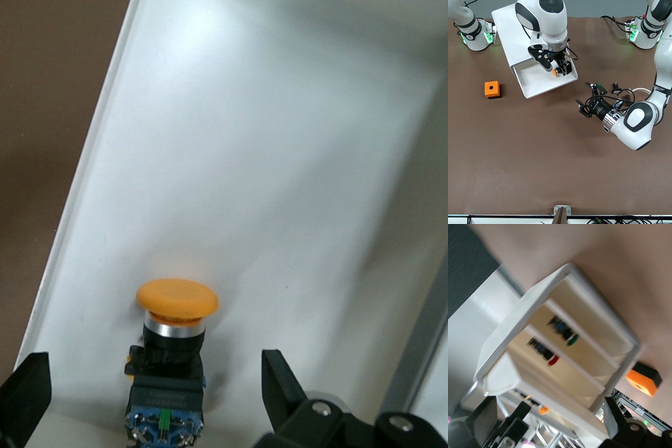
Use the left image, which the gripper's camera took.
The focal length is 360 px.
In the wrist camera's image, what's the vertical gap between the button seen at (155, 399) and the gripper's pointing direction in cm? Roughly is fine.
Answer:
2 cm down
